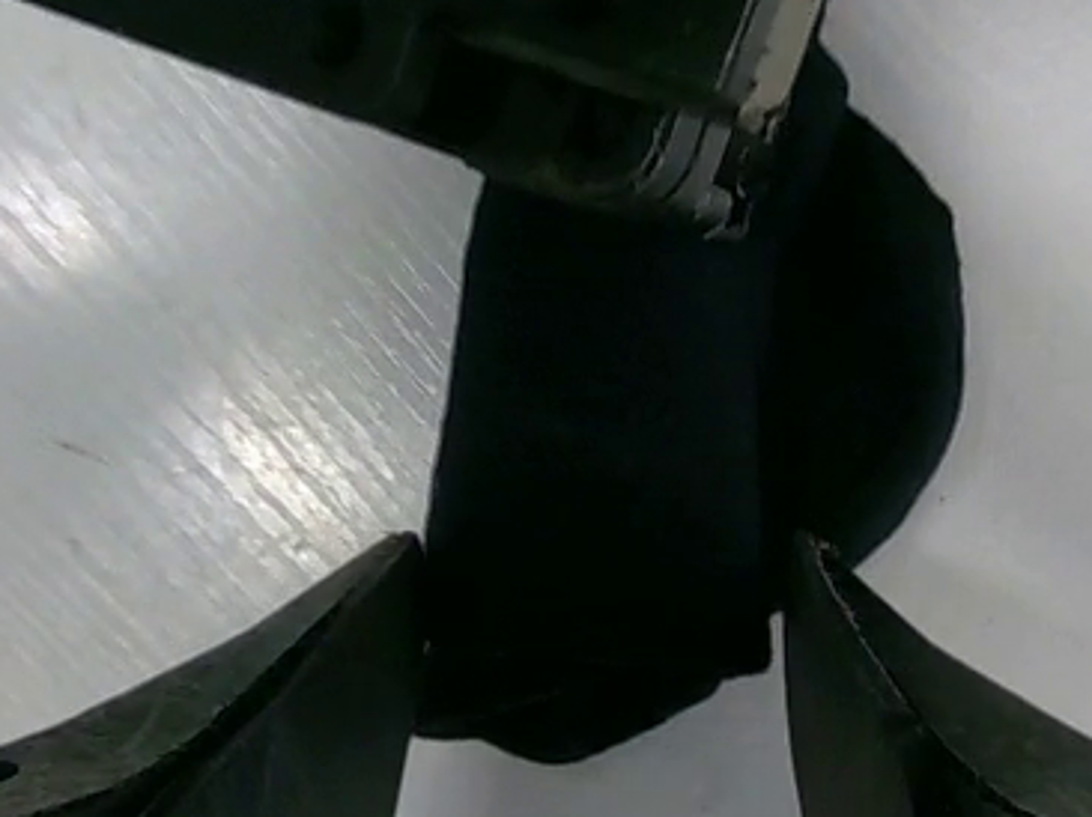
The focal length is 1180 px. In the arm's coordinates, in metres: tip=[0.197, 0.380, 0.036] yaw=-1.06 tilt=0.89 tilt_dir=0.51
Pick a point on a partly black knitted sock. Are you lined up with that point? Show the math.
Partly black knitted sock: pixel (672, 401)
Where the gripper would land if lowered straight down: (600, 571)
Offset right in the image ≈ 0.009 m
Offset up in the image ≈ 0.022 m
Image right, in the arm's axes = (cos(yaw), sin(yaw)) = (cos(-1.06), sin(-1.06)) = (0.489, -0.872)
Image up, in the arm's axes = (-sin(yaw), cos(yaw)) = (0.872, 0.489)
Move = offset right × image right + offset up × image up = 0.009 × (0.489, -0.872) + 0.022 × (0.872, 0.489) = (0.024, 0.003) m
New position = tip + move = (0.197, 0.380) + (0.024, 0.003) = (0.221, 0.383) m
Distance to move = √(0.024² + 0.003²) = 0.024 m
Lined up (within 0.02 m)? 0.024 ≥ 0.02, so no
